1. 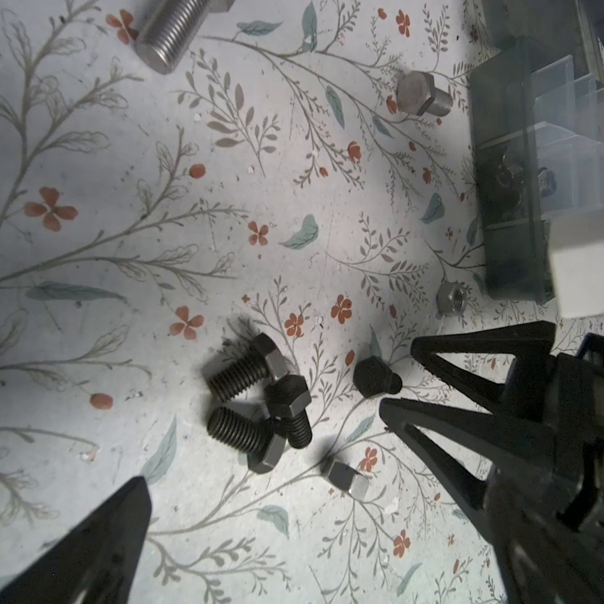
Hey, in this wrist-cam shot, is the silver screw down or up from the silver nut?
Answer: up
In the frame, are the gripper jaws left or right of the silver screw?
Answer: left
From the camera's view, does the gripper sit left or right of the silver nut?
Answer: left
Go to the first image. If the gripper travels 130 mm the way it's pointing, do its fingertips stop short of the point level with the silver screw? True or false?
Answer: true
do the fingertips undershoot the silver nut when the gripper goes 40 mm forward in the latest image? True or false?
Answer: true
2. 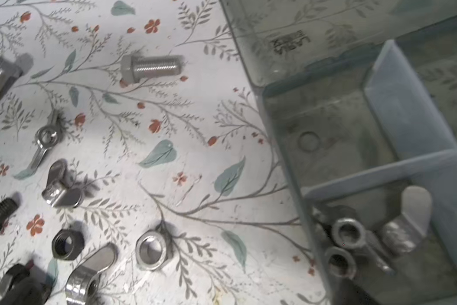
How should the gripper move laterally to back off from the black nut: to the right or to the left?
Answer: right
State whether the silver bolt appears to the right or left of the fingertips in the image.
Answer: left
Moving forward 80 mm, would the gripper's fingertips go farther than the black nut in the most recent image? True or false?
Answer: false
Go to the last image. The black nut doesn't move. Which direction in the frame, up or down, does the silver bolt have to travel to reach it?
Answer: down
